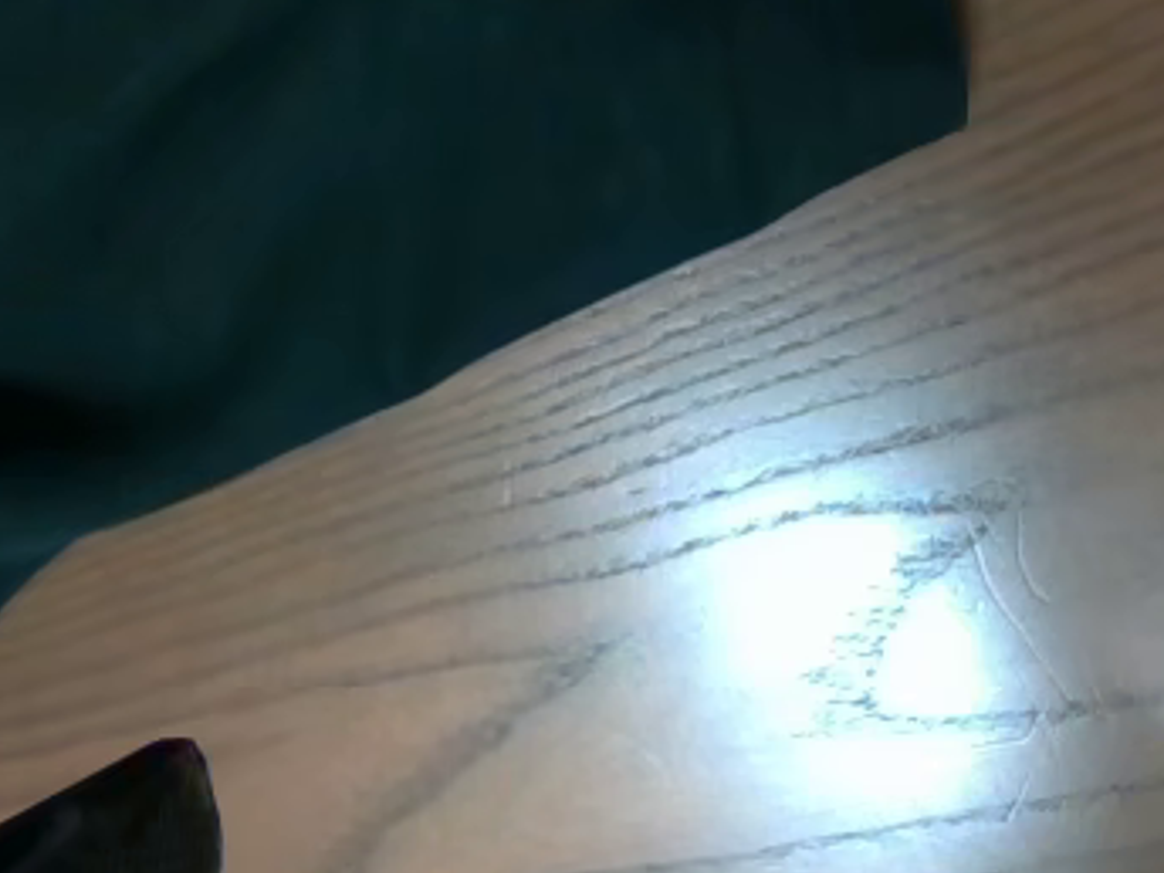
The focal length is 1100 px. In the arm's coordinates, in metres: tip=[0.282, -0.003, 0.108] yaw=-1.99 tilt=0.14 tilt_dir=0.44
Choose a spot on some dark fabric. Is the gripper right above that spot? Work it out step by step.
Dark fabric: pixel (194, 109)
Going straight down, the gripper lands at: (816, 395)
Gap right in the picture ~ -0.114 m
Gap up in the picture ~ 0.052 m
Picture right, in the arm's axes = (cos(yaw), sin(yaw)) = (cos(-1.99), sin(-1.99)) = (-0.407, -0.913)
Picture up, in the arm's axes = (-sin(yaw), cos(yaw)) = (0.913, -0.407)
Move = gap right * picture right + gap up * picture up = -0.114 * (-0.407, -0.913) + 0.052 * (0.913, -0.407) = (0.094, 0.083) m
New position = tip + move = (0.282, -0.003) + (0.094, 0.083) = (0.376, 0.080) m
Length of the move = sqrt(0.094**2 + 0.083**2) = 0.125 m
Lined up (within 0.02 m)? 0.125 >= 0.02, so no
